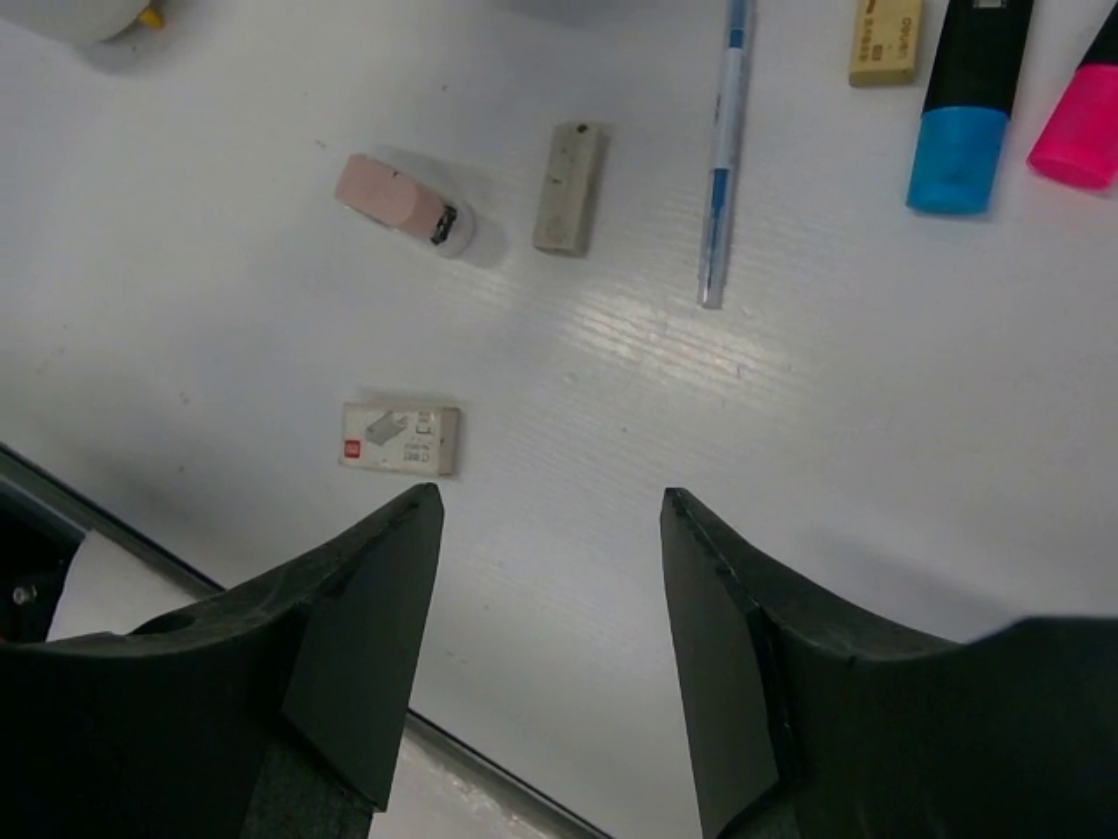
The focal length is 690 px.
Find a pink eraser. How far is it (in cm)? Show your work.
Pixel: (378, 191)
Edge pixels: (379, 221), (403, 174)
Apparent size = √((403 - 379)² + (221 - 174)²) = 53 px
Real size ≈ 2.2 cm
Distance = focal length × real size / apparent size = 690 × 2.2 / 53 = 28.6 cm
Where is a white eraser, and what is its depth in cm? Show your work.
Pixel: (386, 437)
Edge pixels: (398, 471), (401, 406)
Apparent size = √((401 - 398)² + (471 - 406)²) = 65 px
Real size ≈ 2.9 cm
Distance = focal length × real size / apparent size = 690 × 2.9 / 65 = 30.8 cm
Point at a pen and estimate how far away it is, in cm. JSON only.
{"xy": [736, 60], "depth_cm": 26.9}
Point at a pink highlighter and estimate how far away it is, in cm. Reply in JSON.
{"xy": [1076, 147], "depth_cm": 21.8}
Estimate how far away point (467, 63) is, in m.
0.323
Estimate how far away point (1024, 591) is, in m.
0.228
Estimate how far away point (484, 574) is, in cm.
30.6
